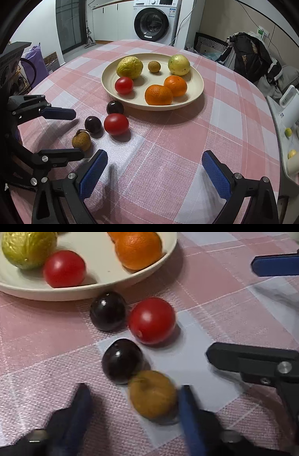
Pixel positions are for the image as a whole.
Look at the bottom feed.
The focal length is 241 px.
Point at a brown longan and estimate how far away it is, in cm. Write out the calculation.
Pixel: (153, 396)
Edges: (152, 370), (152, 421)
Size in the image = 421 - 370 = 51 px
Real size ~ 2.8 cm
Depth = focal length * real size / size in the image = 241 * 2.8 / 51 = 13.2 cm
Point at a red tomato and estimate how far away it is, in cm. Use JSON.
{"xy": [152, 320], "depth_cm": 14.9}
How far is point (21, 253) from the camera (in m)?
0.172
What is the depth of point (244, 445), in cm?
7.3
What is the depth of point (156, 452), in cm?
11.3
